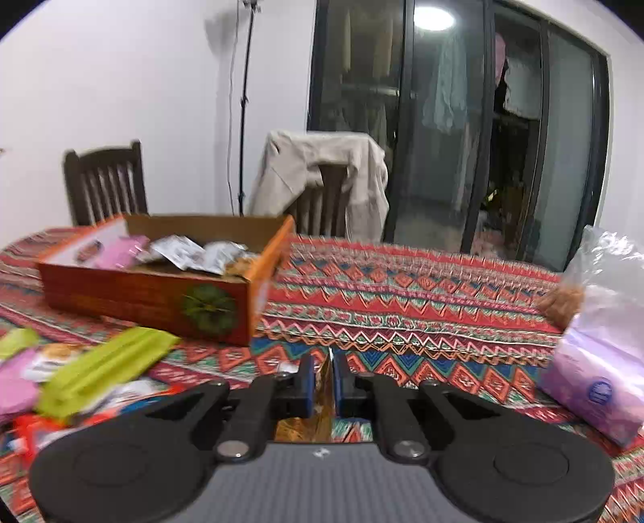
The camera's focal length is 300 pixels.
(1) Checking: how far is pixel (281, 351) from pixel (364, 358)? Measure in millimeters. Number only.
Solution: 77
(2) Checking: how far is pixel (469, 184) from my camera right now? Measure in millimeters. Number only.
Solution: 2007
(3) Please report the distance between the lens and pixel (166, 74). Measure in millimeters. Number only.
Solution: 989
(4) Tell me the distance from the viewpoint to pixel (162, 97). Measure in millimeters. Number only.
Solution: 1031
